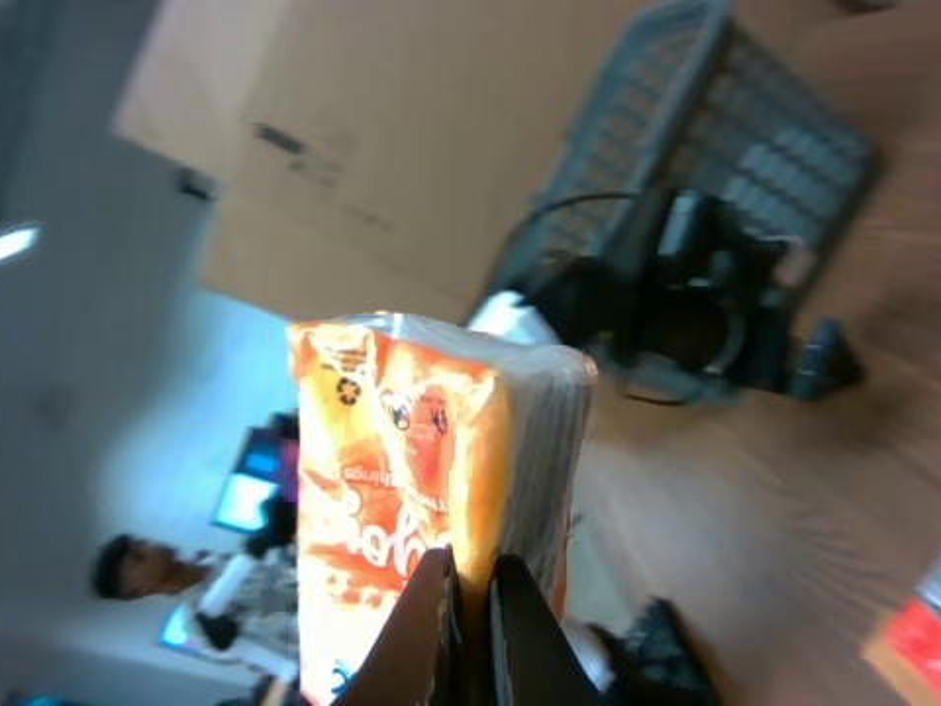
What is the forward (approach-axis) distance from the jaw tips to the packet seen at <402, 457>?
0.015 meters.
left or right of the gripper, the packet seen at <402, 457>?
Left.
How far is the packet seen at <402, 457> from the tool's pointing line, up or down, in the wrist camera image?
Up by 0.012 meters.
